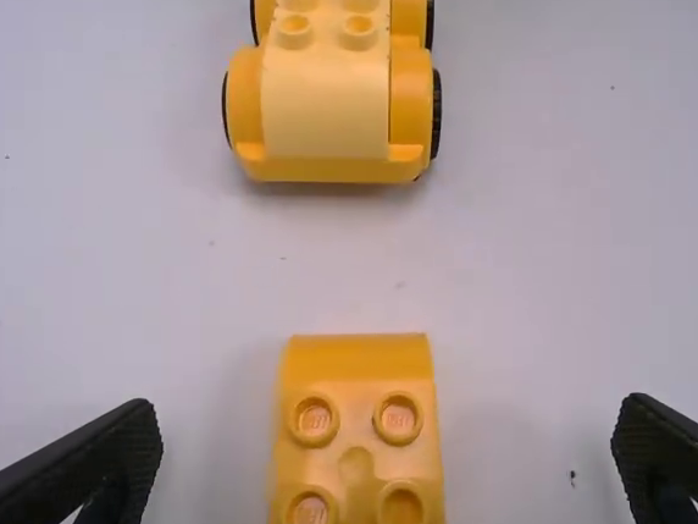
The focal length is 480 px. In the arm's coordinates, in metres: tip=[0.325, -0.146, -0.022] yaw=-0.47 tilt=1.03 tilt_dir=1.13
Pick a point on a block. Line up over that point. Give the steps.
Block: at (358, 454)
Going straight down, the gripper lands at: (388, 424)
Error right in the picture ≈ -0.005 m
Error up in the picture ≈ -0.007 m
Picture right, in the arm's axes = (cos(yaw), sin(yaw)) = (cos(-0.47), sin(-0.47)) = (0.892, -0.453)
Picture up, in the arm's axes = (-sin(yaw), cos(yaw)) = (0.453, 0.892)
Move = error right × picture right + error up × picture up = -0.005 × (0.892, -0.453) + (-0.007) × (0.453, 0.892) = (-0.008, -0.004) m
New position = tip + move = (0.325, -0.146) + (-0.008, -0.004) = (0.317, -0.150) m
Length of the move = √((-0.008)² + (-0.004)²) = 0.009 m
Lined up before the move (within 0.02 m)? 0.009 < 0.02, so yes
